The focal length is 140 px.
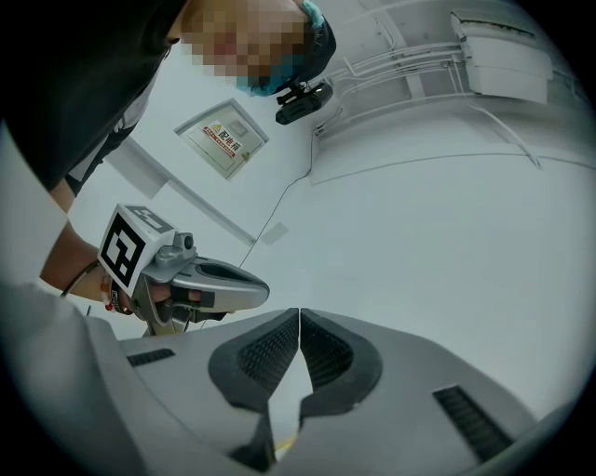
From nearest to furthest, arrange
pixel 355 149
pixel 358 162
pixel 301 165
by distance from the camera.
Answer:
1. pixel 358 162
2. pixel 355 149
3. pixel 301 165

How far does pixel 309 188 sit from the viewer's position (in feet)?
3.89

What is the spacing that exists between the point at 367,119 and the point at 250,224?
1.66m

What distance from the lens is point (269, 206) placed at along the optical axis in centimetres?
105.9

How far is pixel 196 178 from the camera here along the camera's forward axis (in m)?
0.67

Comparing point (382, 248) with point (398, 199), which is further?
point (398, 199)

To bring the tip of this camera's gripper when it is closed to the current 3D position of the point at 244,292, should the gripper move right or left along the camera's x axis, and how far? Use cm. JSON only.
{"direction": "left", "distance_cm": 5.0}

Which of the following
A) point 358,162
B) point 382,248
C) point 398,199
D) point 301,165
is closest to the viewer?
point 382,248

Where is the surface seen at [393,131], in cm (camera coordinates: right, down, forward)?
(85.4, -97.2, 95.0)

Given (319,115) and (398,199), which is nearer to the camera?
(398,199)

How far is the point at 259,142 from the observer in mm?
1007

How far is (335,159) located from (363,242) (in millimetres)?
985

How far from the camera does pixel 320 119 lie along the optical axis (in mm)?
1413

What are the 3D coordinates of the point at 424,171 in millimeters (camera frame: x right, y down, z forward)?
(698, -375, 588)

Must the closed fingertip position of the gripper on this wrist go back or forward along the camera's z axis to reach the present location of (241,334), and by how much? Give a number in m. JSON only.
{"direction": "back", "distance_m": 0.045}

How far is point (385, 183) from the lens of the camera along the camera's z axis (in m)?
0.72

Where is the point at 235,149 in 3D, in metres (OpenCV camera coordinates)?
(-0.462, -0.644, 0.862)

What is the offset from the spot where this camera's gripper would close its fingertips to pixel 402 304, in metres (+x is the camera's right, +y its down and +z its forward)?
(0.353, 0.169, 0.277)

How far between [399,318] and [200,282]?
538 mm

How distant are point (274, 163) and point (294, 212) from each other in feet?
1.53

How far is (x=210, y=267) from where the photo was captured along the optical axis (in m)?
0.16

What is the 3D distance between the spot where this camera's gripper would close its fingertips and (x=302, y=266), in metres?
0.66

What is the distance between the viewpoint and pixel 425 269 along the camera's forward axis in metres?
0.39

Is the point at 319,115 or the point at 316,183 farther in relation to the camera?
the point at 319,115

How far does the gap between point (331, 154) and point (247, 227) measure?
1.14 meters

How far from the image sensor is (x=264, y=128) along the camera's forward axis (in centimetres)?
100.7

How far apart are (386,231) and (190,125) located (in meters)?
1.28
